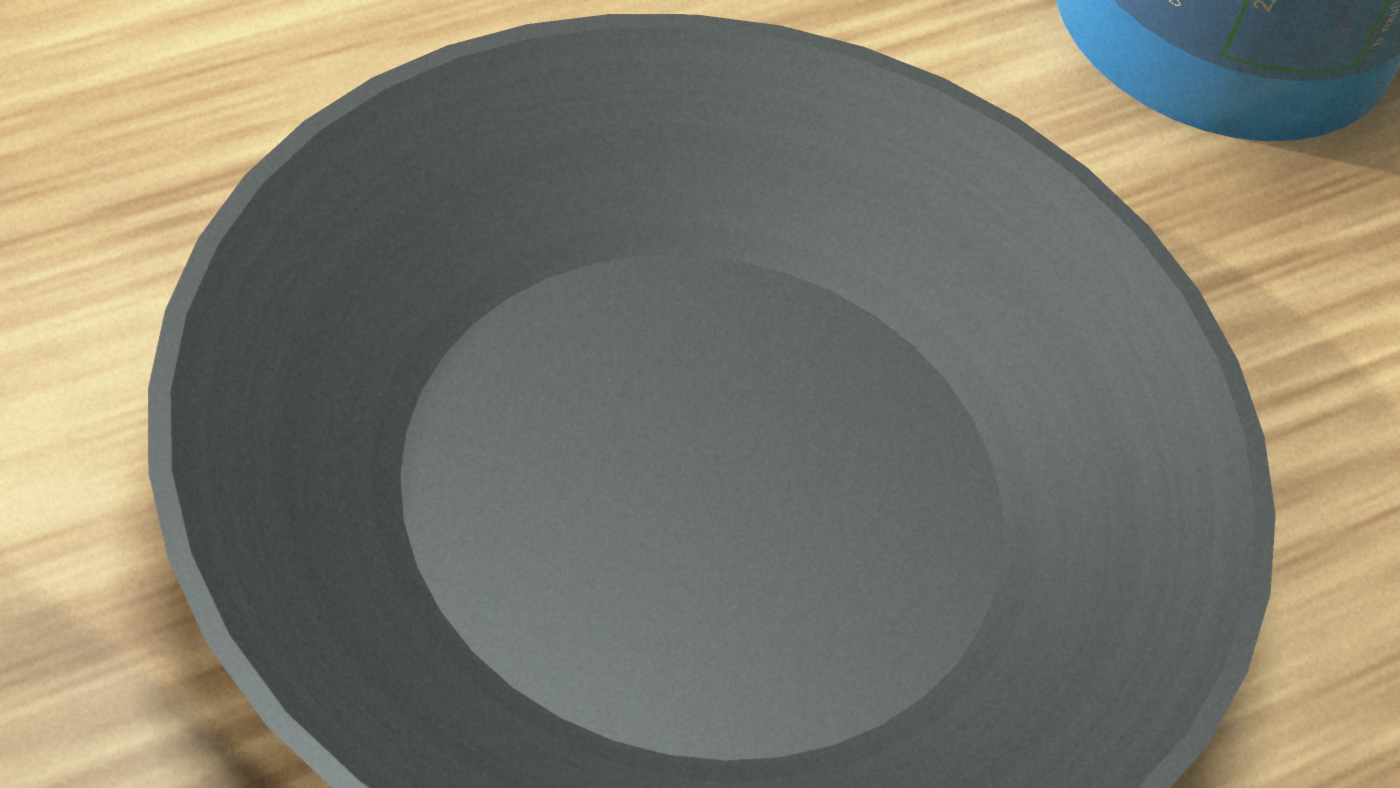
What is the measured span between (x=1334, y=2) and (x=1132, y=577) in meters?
0.111

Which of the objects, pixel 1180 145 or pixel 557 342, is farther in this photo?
pixel 1180 145

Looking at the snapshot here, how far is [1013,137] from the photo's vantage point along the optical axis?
0.369 m

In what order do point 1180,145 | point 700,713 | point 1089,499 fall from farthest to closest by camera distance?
point 1180,145, point 1089,499, point 700,713

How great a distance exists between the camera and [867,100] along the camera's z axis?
14.68 inches

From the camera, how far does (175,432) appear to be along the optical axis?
1.026 feet

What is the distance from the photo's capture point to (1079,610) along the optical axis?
1.088 feet

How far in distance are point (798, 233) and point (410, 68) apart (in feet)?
0.214

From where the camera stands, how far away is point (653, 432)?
1.138 ft

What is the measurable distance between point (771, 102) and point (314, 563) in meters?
0.109

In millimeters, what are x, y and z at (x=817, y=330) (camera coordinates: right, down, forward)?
(18, -10, 363)

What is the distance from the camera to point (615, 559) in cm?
33.3

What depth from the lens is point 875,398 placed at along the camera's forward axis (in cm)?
35.7

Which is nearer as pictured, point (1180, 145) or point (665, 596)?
point (665, 596)

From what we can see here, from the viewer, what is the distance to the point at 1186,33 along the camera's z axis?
394 millimetres

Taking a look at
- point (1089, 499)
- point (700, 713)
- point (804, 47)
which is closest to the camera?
point (700, 713)

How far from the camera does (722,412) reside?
0.351 meters

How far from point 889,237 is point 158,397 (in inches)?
4.65

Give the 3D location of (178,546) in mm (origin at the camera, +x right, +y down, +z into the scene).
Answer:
(-67, 20, 302)

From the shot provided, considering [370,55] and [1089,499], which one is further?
[370,55]

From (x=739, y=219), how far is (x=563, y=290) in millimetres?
31

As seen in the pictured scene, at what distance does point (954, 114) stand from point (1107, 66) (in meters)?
0.052

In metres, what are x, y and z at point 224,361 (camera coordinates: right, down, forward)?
(-0.066, -0.004, 0.325)
